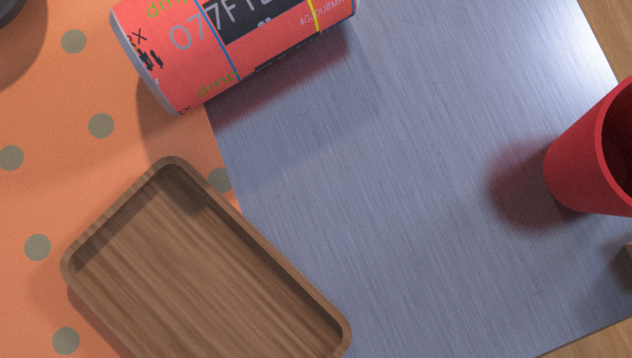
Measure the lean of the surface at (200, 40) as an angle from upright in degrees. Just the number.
60

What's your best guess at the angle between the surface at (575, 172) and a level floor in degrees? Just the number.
83

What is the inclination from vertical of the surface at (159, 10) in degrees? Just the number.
81

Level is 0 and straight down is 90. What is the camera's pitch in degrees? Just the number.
82

